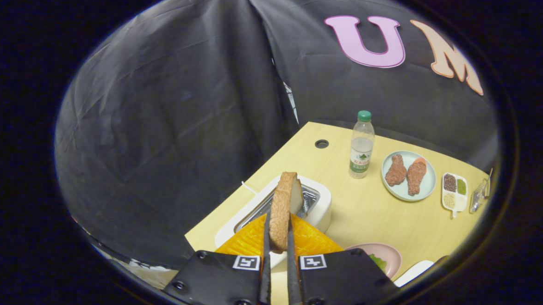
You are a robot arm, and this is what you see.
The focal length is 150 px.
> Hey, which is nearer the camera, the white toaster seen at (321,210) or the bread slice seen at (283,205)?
The bread slice.
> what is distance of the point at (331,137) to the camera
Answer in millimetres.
About 583mm.
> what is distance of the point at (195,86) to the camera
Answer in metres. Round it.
About 0.47m.
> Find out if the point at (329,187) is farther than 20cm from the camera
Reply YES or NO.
YES.
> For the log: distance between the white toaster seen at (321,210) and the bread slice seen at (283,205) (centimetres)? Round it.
About 12cm.
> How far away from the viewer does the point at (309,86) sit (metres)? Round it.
About 0.62m.
